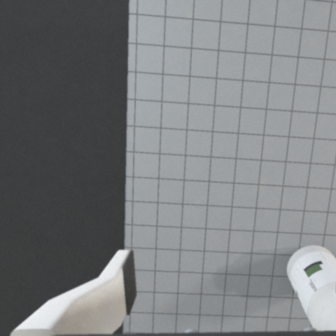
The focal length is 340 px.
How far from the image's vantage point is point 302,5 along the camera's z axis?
30.1 centimetres

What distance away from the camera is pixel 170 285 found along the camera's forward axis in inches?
14.68

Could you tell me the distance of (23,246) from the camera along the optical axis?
3.697ft

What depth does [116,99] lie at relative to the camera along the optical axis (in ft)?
3.292

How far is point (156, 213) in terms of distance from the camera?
35.7cm

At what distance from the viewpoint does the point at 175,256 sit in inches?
14.37

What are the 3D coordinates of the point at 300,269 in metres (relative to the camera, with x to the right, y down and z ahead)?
(0.134, 0.102, 0.323)

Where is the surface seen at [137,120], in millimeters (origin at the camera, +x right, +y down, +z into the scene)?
(-30, -47, 339)

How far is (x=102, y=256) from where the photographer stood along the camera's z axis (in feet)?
3.646

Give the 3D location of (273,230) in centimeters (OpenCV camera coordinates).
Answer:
(11.4, 6.8, 34.9)

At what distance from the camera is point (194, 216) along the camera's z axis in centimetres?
35.4

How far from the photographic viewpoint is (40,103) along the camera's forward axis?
102.7cm
